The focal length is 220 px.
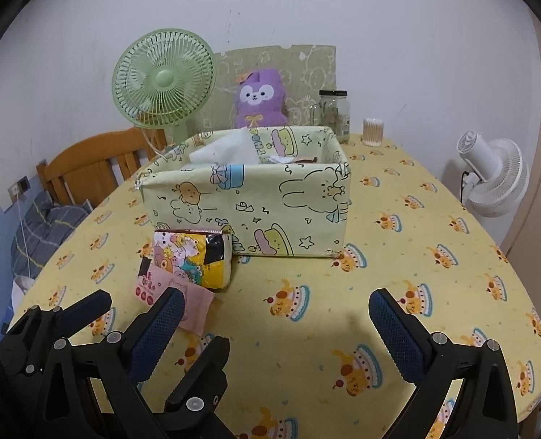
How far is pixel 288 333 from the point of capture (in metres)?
0.155

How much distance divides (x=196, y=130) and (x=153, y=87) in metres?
0.338

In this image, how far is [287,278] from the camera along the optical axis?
201 millimetres

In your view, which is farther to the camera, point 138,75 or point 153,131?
point 153,131

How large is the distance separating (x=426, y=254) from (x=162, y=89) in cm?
48.8

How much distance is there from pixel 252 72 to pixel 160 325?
24.89 inches

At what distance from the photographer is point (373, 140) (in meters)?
0.513

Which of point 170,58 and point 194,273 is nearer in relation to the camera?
point 194,273

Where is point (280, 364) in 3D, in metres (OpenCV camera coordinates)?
(0.007, 0.102, 0.134)

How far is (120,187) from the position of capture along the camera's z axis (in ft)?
1.459

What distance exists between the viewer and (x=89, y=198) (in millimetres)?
805

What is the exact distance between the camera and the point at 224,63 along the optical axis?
527 mm

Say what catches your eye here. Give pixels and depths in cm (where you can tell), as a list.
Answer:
- white fan (495, 181)
- wooden chair (93, 170): 72.0 cm
- cotton swab cup (372, 131): 49.9 cm
- glass jar (333, 114)
- colourful tissue pack (191, 257): 18.5 cm
- pink wipes pack (158, 286): 17.3 cm

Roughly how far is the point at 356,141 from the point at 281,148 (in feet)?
1.141

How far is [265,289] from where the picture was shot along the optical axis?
192mm

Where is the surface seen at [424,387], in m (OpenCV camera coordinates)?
(0.044, 0.048, 0.039)

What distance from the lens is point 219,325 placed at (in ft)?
0.539

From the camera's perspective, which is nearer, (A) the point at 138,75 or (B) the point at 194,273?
(B) the point at 194,273
